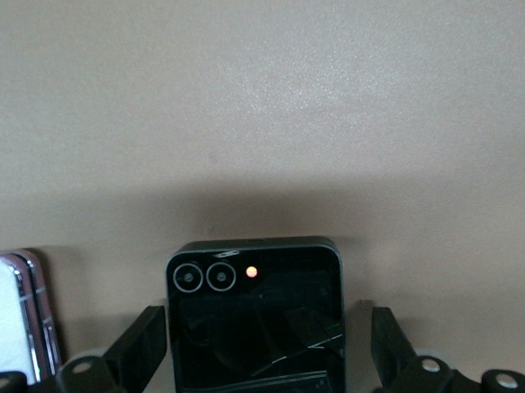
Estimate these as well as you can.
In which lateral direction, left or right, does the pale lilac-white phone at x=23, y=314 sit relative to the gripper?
Left.
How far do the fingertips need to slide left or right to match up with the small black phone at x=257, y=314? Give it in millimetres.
Left: 3 mm.
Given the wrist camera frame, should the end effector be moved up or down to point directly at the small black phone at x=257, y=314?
Up.
